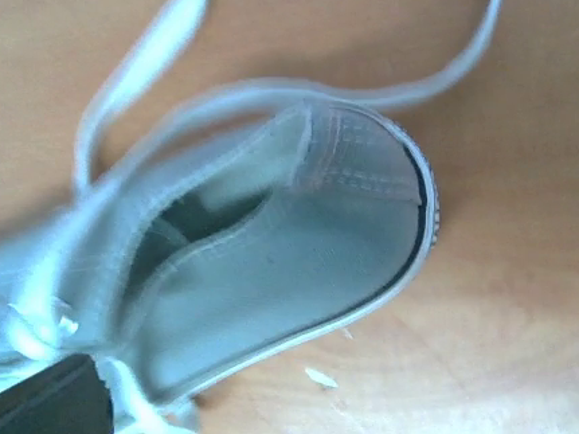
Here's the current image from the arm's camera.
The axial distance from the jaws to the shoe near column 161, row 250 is 7.8 centimeters.
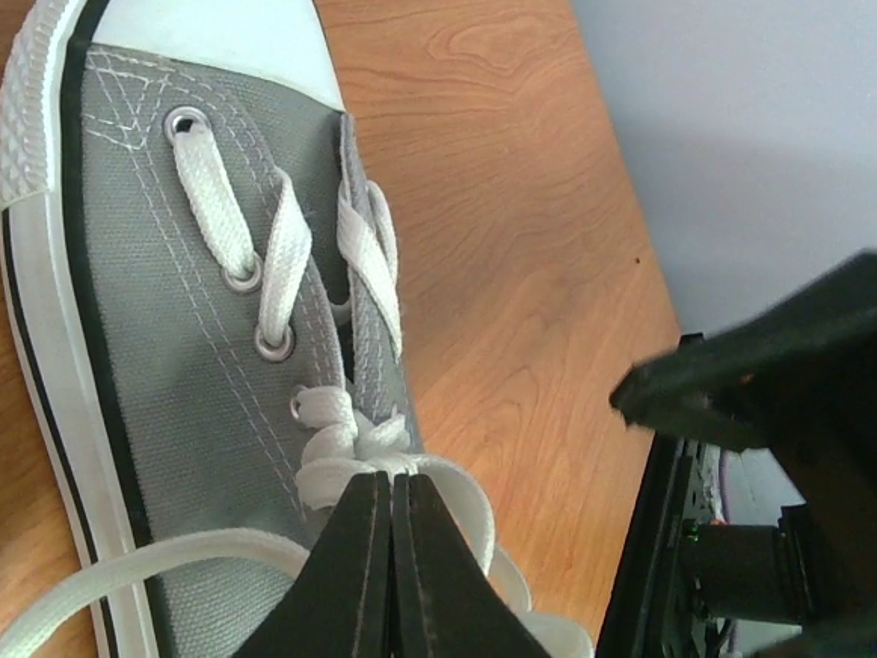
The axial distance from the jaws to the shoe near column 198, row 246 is 4.7 centimeters.
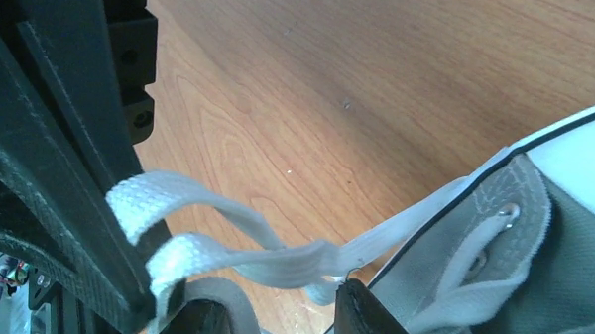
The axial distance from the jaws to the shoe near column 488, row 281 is 0.5 centimeters.
